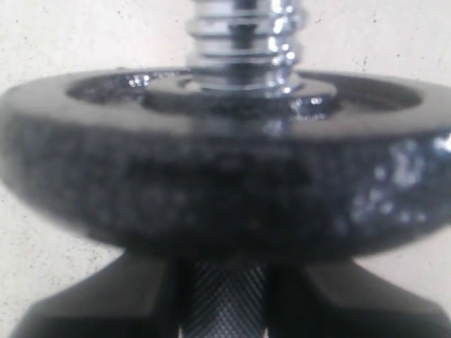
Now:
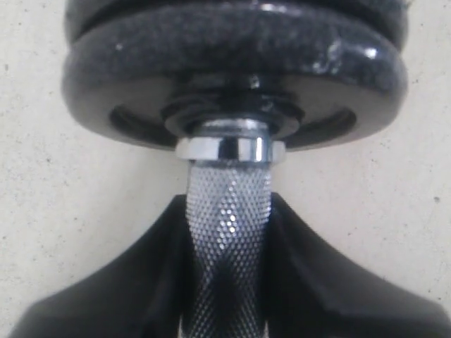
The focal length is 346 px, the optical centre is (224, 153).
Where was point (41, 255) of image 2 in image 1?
[25, 211]
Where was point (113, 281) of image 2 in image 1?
on the gripper
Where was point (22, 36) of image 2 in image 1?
out of view
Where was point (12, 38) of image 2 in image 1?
out of view
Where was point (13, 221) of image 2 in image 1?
out of view
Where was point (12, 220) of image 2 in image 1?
out of view
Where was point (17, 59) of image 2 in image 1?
out of view
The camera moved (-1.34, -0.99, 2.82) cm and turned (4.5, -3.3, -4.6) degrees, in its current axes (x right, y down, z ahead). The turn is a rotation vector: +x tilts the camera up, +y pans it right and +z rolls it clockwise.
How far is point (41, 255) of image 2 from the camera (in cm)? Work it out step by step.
Match in image 1: (25, 211)
Lens distortion: small
With the camera's turn undone = (25, 211) rotated by (-4.5, 3.3, 4.6) degrees = (43, 222)
Disparity in y = 222 - 255 = -33 px
Pixels from centre = 222 - 153 = 69 px
Depth = (focal length × move down - pixels from centre × move ahead) / disparity = (346 × (-0.99) - 69 × 2.82) / (-33) = (-342.54 - 194.58) / (-33) = -537.12 / (-33) = 16.3 cm
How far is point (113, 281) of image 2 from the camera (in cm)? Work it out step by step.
Match in image 1: it moves with the camera, so can't triangulate
Estimated depth ≈ 7.0 cm
